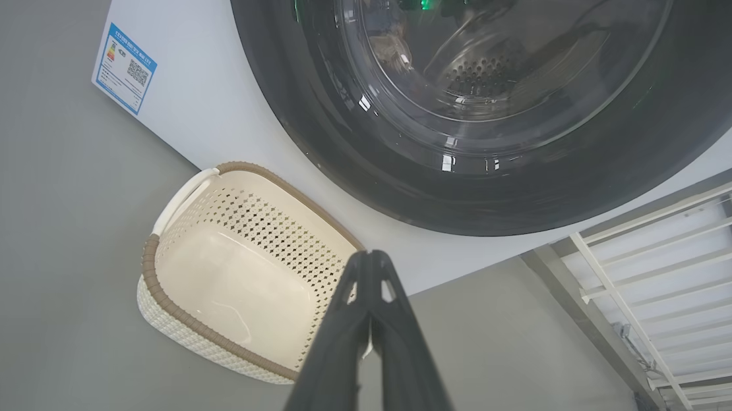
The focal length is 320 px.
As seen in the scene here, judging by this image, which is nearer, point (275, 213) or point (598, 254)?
point (275, 213)

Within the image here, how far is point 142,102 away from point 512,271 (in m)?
1.223

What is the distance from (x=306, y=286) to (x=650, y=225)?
4.856 ft

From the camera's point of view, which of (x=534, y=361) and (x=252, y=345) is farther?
(x=534, y=361)

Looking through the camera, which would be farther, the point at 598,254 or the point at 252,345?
the point at 598,254

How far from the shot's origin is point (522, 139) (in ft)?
1.115

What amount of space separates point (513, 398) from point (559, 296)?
797 mm

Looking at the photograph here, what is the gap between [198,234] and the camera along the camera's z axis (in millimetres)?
463

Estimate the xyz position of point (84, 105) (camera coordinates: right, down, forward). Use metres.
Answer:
(-0.378, -0.134, 0.429)

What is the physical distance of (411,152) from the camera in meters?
0.362

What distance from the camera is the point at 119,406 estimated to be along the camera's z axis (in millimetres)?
321

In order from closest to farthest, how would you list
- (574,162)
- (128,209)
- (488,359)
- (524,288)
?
(574,162) → (128,209) → (488,359) → (524,288)

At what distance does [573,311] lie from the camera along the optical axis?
1.448 m

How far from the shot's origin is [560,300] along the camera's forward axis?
4.727ft

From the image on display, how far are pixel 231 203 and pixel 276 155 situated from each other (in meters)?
0.099

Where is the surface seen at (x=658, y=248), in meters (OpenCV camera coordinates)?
(1.253, 0.186, 1.299)

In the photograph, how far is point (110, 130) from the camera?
1.444 feet

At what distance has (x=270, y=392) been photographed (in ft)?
1.397

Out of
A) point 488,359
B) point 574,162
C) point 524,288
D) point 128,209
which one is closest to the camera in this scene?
point 574,162

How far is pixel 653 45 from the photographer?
0.248m

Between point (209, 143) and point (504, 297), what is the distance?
991mm

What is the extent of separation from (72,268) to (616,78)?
0.580 meters

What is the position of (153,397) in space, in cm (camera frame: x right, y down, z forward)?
(-22.7, 20.6, 34.4)
